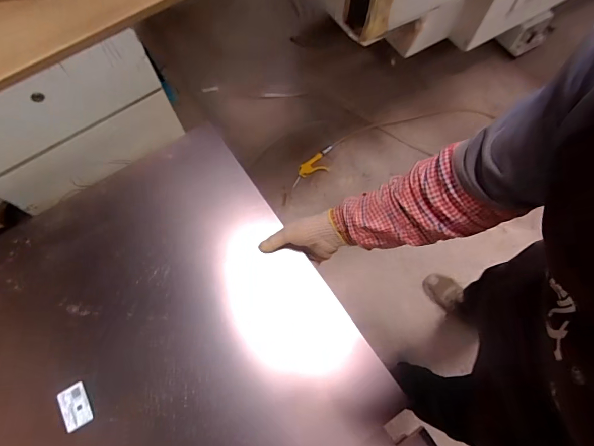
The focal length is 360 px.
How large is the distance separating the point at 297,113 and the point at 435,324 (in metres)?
0.962

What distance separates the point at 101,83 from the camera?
0.647 m

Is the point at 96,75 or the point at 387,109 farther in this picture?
the point at 387,109

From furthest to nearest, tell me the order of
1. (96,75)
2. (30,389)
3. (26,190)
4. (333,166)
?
(333,166) > (26,190) > (96,75) > (30,389)

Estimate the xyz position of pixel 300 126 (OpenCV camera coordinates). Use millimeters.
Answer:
(14, -399, 1486)

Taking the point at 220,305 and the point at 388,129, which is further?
the point at 388,129

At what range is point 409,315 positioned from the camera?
125.3 centimetres

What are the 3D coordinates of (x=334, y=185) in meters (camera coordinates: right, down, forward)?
(0.145, -0.146, 1.392)

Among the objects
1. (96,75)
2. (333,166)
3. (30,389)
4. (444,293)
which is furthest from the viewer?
(333,166)

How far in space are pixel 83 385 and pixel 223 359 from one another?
0.729 feet

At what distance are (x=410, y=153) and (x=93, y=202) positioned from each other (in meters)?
1.137

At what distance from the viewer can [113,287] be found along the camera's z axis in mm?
621

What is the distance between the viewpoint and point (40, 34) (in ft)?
1.930

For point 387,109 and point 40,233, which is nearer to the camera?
point 40,233

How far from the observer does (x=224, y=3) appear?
4.531 feet

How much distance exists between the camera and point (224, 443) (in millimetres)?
538

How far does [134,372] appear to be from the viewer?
57.4cm

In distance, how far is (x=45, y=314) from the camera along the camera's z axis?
0.597 metres

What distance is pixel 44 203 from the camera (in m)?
0.776

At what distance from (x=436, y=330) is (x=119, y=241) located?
3.393 ft

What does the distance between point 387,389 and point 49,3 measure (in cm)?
83.7

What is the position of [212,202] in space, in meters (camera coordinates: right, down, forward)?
(-0.165, -0.040, 0.700)

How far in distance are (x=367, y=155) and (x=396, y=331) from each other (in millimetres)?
665
